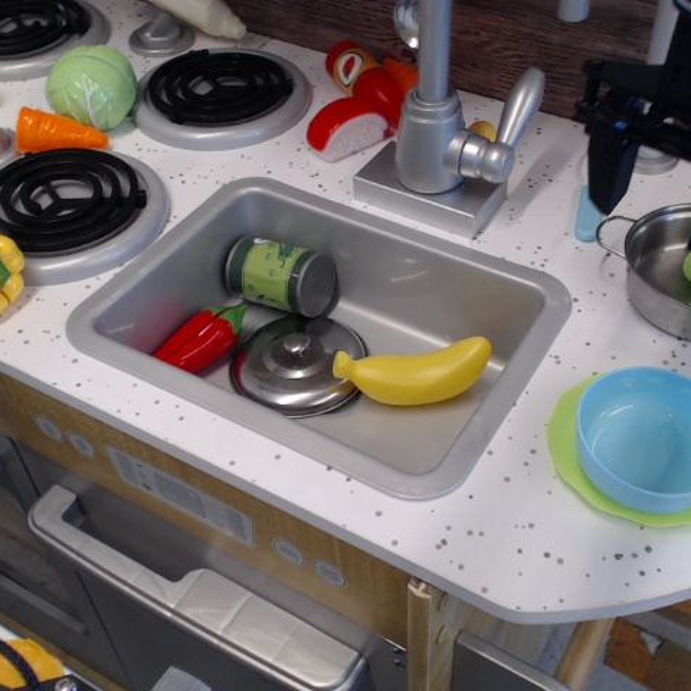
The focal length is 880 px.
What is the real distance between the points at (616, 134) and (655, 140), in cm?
1.8
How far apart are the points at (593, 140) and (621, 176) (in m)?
0.03
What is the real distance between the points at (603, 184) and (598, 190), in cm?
0.5
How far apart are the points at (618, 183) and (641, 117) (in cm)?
4.0
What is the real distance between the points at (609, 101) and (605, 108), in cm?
0.4
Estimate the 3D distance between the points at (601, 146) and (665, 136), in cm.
2.9
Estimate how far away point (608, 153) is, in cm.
39.8
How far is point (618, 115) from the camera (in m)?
0.39
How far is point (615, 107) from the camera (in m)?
0.39
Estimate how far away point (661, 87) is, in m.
0.37
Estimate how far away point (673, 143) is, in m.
0.39
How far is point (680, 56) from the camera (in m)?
0.35
